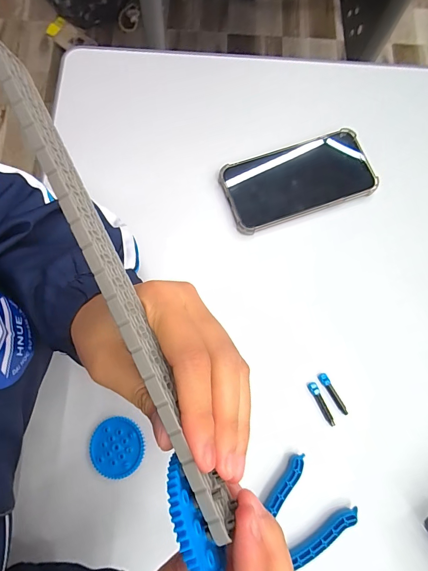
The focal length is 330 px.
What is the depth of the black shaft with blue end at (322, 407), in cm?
32.3
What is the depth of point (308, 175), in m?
0.35
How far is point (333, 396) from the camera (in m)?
0.32
